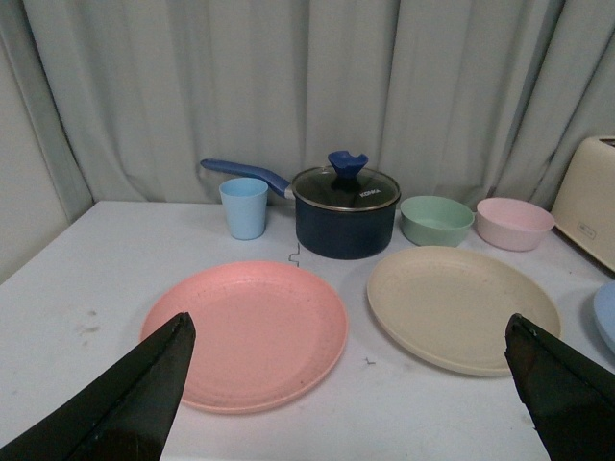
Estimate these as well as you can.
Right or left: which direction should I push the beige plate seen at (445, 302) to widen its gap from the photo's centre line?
right
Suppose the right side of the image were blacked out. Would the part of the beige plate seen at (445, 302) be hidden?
yes
